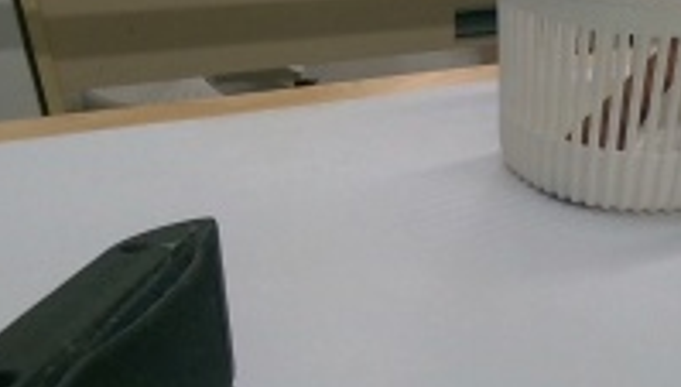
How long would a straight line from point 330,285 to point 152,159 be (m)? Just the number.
0.157

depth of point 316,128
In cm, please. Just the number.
43.5

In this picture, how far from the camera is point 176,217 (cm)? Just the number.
34.6

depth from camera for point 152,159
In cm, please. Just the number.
40.5

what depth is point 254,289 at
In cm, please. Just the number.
28.9

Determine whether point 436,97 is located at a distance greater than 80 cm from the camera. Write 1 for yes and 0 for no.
0

